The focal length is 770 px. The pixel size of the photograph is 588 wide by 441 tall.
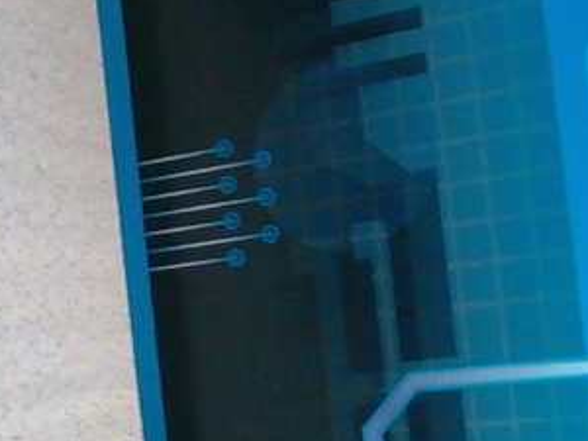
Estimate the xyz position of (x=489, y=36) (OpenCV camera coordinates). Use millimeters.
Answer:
(177, -166, 712)

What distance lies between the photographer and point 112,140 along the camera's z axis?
30.31 inches

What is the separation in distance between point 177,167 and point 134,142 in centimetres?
5.5

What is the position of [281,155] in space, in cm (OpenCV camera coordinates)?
(-1.2, -6.2, 76.3)

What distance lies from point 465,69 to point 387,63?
7.4 cm

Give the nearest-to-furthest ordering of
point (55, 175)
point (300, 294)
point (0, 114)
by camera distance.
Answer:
point (0, 114), point (55, 175), point (300, 294)

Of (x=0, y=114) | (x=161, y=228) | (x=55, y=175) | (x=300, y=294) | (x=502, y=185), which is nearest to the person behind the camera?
(x=0, y=114)

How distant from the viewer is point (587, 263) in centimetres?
66.3

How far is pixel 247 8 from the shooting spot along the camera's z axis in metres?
0.79

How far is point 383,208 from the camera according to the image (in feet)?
2.38

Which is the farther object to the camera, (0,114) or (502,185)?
(502,185)

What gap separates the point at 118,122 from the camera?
0.79m

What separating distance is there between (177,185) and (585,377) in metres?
0.44

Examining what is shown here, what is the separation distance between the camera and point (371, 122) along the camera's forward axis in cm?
73.8

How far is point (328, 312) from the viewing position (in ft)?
2.40

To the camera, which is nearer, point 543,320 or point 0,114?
point 0,114

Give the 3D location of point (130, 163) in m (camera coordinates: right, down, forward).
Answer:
(-0.169, -0.057, 0.799)

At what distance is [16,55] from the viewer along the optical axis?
0.63m

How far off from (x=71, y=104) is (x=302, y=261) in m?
0.26

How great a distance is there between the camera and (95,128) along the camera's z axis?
0.72 metres

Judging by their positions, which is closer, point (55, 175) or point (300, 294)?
point (55, 175)

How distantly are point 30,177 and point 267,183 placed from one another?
23.7 centimetres

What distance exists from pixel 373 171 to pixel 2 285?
349 millimetres
